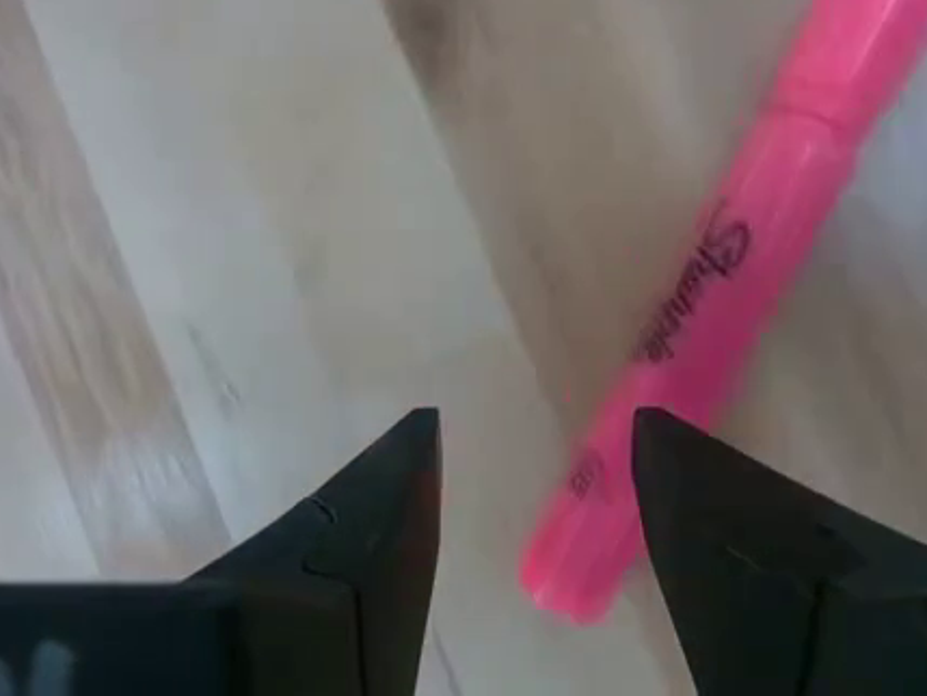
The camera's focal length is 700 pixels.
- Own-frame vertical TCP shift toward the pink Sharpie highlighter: up
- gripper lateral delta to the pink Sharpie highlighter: right by 5.1 centimeters
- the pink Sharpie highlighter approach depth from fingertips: 1.9 centimeters
